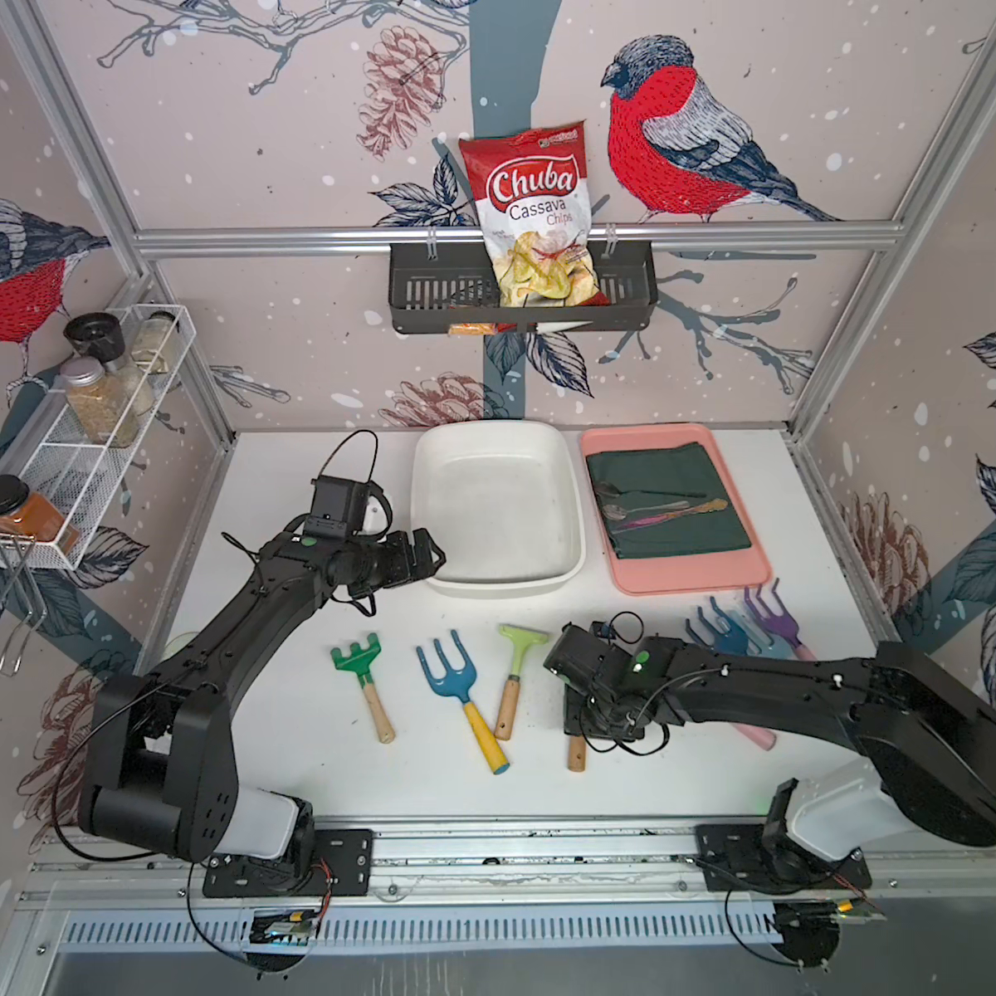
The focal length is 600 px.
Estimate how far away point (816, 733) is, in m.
0.494
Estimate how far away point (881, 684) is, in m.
0.479
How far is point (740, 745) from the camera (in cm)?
84.1
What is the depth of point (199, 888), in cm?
73.0
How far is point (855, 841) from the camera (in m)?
0.576
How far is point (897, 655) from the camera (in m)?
0.472
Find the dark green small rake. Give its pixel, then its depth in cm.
(359, 661), 92.0 cm
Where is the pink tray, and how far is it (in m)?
(710, 570), 1.014 m
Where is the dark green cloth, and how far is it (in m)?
(689, 469), 1.153 m
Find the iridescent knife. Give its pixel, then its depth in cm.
(717, 503), 110.0 cm
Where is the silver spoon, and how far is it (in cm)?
(613, 512), 106.9 cm
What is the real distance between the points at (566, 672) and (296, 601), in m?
0.314
